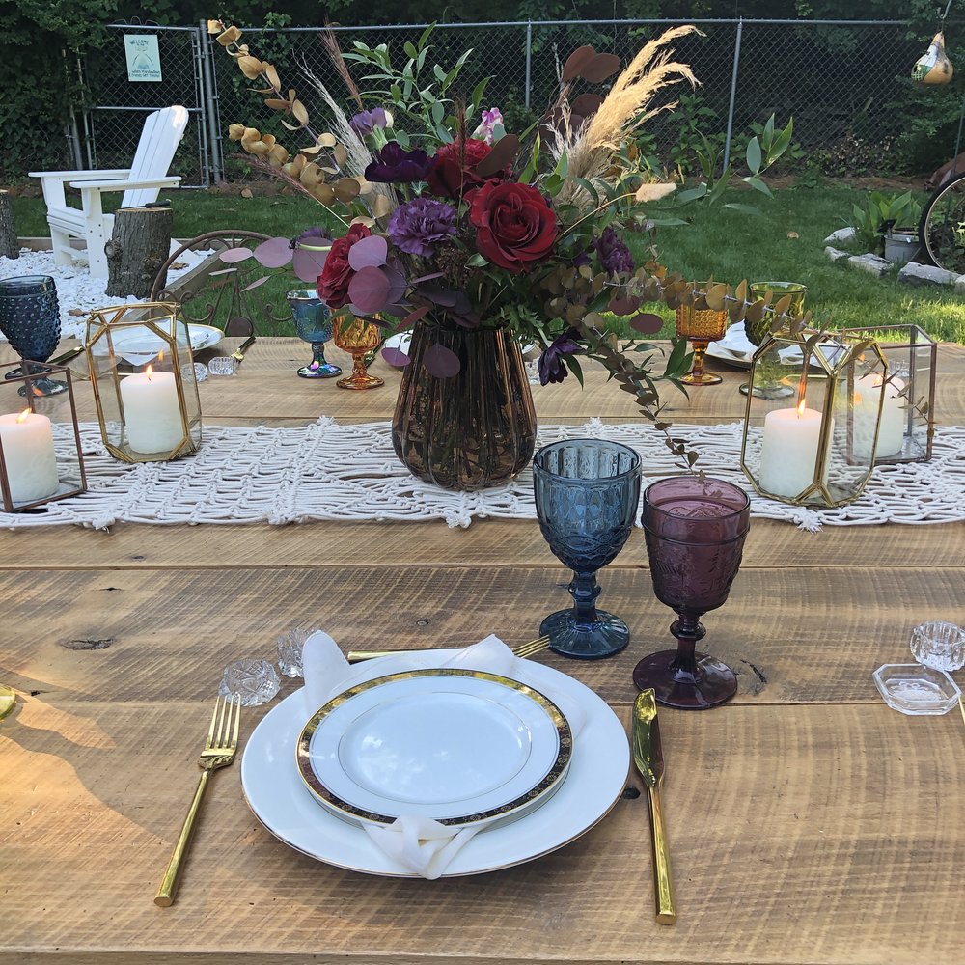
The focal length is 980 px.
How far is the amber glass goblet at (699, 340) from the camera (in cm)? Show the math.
Opposite edges: (700, 308), (700, 386)
Physical span ≈ 11.7 cm
Apparent span = 386 - 308 = 78 px
Distance = focal length × physical span / apparent span = 980 × 11.7 / 78 = 147.0 cm
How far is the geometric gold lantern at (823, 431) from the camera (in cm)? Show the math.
Opposite edges: (814, 332), (814, 508)
Physical span ≈ 19.8 cm
Apparent span = 508 - 332 = 176 px
Distance = focal length × physical span / apparent span = 980 × 19.8 / 176 = 110.2 cm
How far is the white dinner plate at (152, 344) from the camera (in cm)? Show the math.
Opposite edges: (95, 350), (223, 335)
Physical span ≈ 15.9 cm
Apparent span = √((223 - 95)² + (350 - 335)²) = 129 px
Distance = focal length × physical span / apparent span = 980 × 15.9 / 129 = 120.8 cm
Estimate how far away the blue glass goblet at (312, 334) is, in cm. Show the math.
Opposite edges: (306, 289), (319, 379)
Physical span ≈ 14.8 cm
Apparent span = √((319 - 306)² + (379 - 289)²) = 91 px
Distance = focal length × physical span / apparent span = 980 × 14.8 / 91 = 159.4 cm
